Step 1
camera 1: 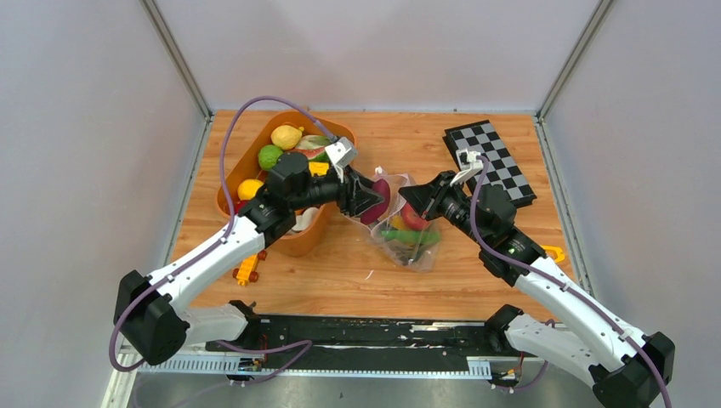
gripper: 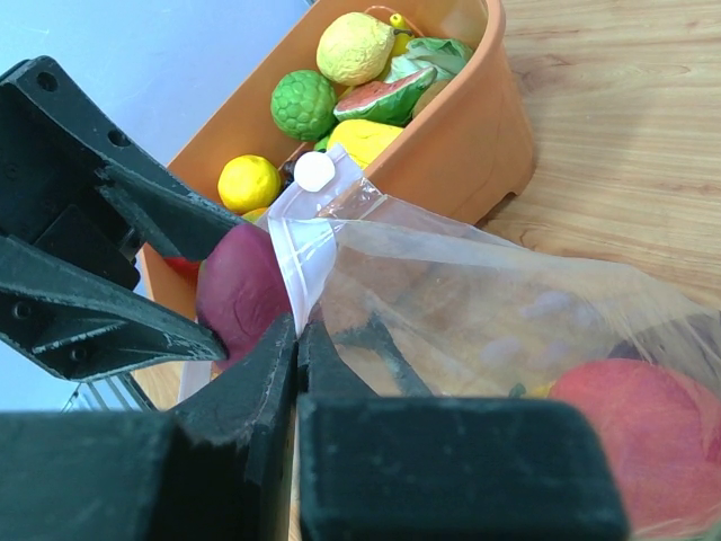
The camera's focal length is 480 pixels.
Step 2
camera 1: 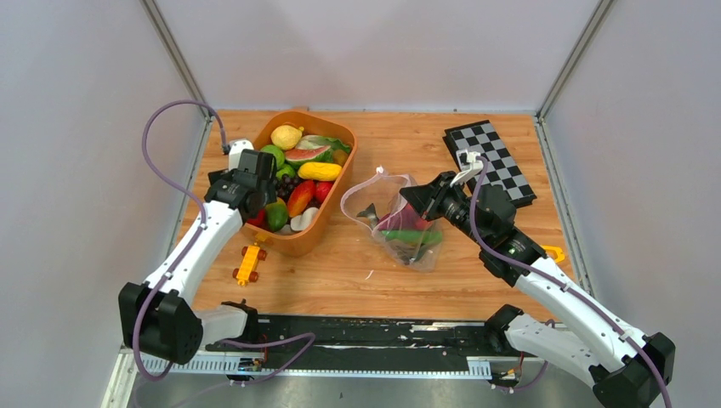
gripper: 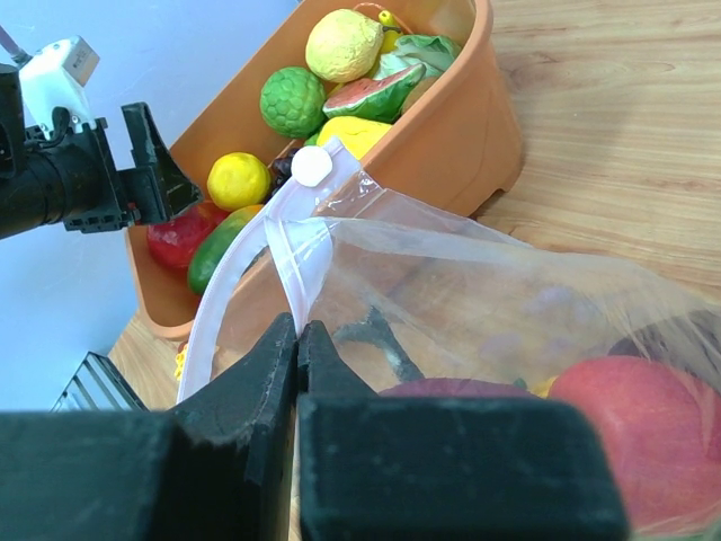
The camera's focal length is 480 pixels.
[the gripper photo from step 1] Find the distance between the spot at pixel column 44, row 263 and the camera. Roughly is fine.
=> 16 cm.
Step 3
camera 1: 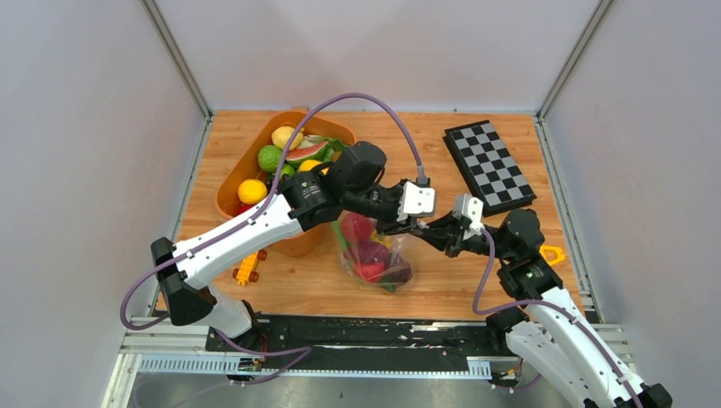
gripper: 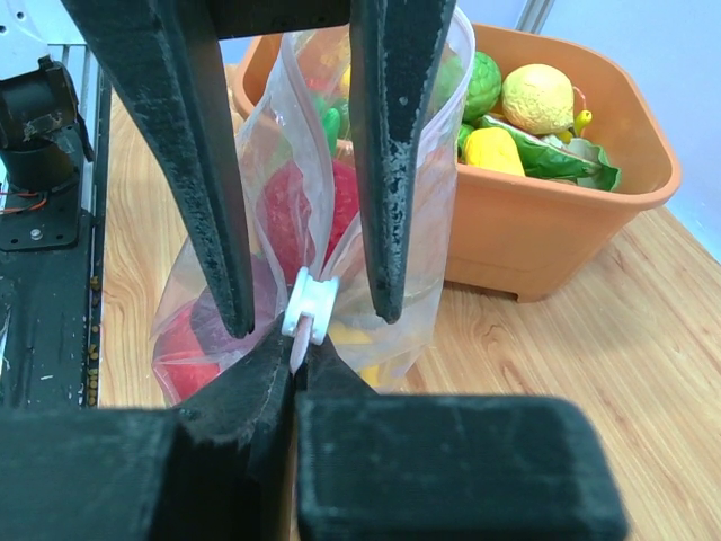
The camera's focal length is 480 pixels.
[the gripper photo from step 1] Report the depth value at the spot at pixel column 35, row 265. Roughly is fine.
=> 15 cm.
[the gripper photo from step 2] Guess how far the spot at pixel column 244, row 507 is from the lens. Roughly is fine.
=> 6 cm.
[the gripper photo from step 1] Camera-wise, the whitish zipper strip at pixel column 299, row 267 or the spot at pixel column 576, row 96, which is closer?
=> The whitish zipper strip at pixel column 299, row 267.
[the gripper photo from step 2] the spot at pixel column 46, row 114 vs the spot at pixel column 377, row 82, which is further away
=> The spot at pixel column 377, row 82.
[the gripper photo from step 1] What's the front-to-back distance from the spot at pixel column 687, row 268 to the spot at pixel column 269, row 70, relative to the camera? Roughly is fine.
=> 17 cm.
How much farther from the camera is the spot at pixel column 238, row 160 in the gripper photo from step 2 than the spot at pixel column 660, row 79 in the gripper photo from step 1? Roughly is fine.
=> 9 cm.
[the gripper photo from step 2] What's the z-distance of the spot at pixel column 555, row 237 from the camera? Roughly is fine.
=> 43 cm.
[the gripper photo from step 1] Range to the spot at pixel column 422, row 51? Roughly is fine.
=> 45 cm.
